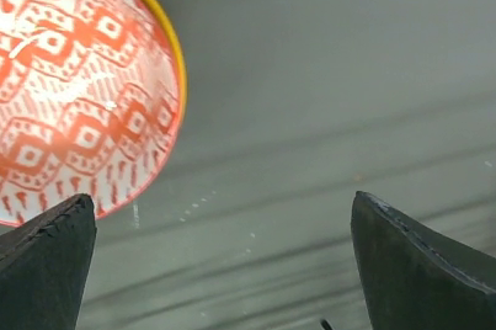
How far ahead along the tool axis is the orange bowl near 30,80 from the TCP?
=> Approx. 89 millimetres.
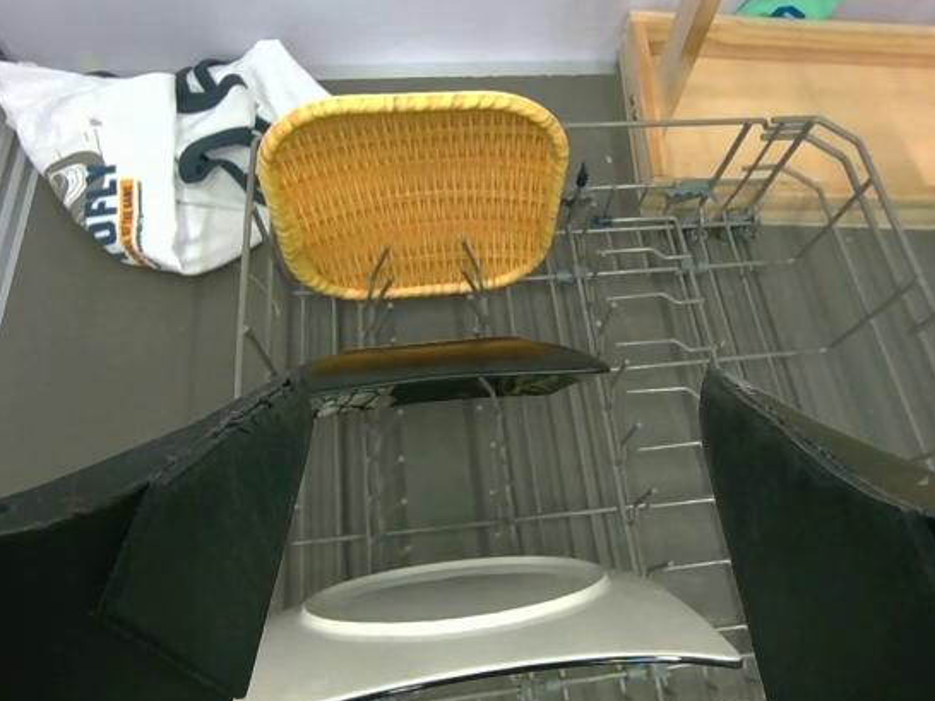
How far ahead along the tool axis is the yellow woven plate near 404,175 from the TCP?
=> Approx. 273 millimetres.
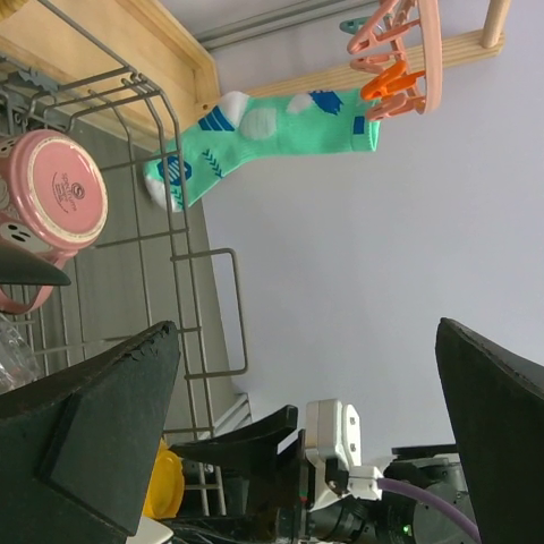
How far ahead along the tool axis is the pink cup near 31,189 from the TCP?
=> Approx. 140 millimetres.
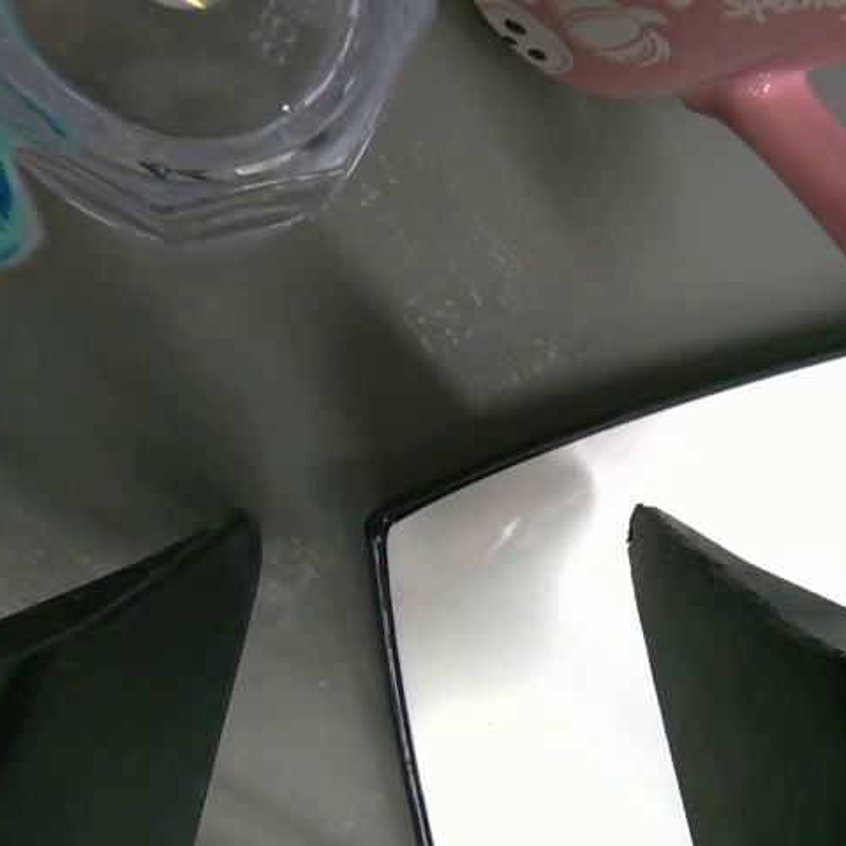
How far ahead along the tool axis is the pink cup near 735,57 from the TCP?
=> Approx. 29 millimetres.
